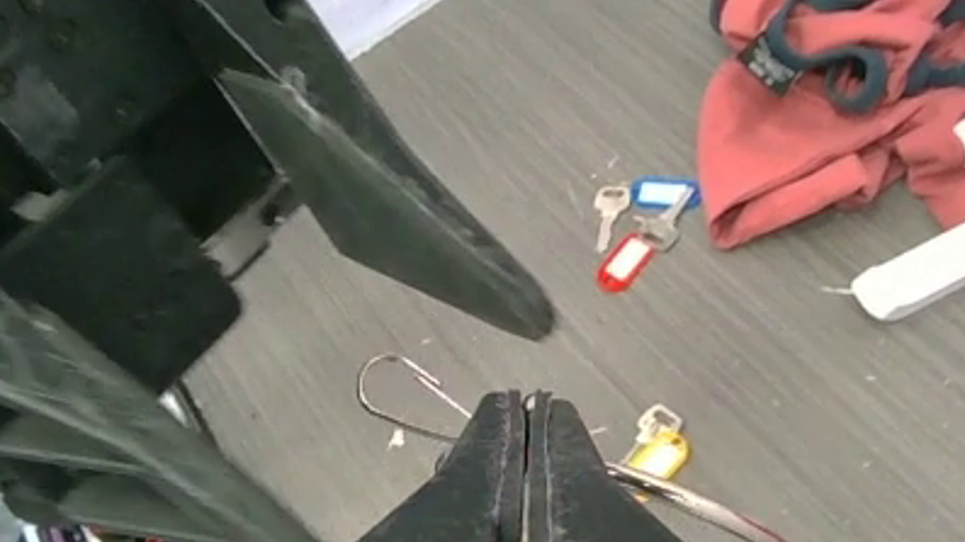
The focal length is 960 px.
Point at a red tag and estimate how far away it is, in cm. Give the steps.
Position in the image: (628, 261)
Edges: (605, 288), (644, 238)
Span in the image = sqrt((644 - 605)^2 + (288 - 238)^2) = 63 px
Actual span ≈ 4.3 cm
Depth = focal length * actual span / span in the image = 960 * 4.3 / 63 = 65.5 cm
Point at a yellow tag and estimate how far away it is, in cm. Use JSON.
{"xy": [664, 455], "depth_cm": 55.7}
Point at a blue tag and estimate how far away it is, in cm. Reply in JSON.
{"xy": [655, 193], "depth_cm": 65.4}
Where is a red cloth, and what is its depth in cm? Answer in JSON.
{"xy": [783, 159], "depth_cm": 61.2}
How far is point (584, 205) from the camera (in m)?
0.67
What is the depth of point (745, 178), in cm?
61.4
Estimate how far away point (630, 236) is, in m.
0.64
